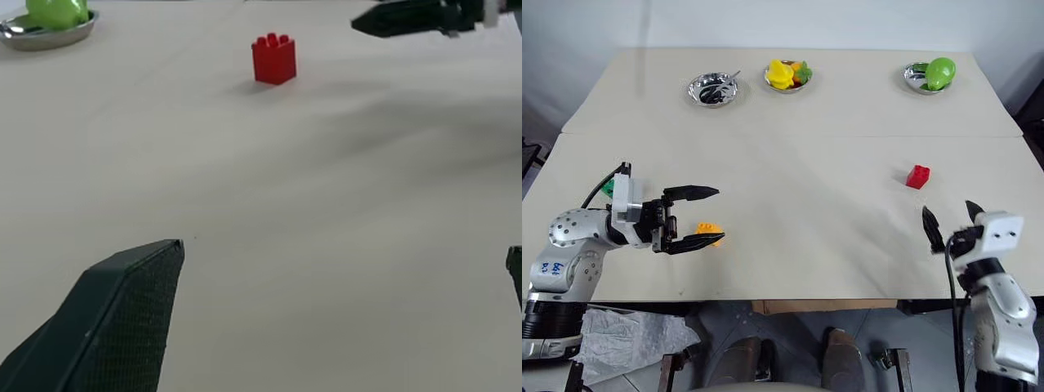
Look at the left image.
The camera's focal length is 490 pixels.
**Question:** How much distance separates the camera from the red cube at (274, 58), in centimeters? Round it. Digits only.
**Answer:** 47

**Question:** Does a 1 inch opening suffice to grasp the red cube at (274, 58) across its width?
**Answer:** no

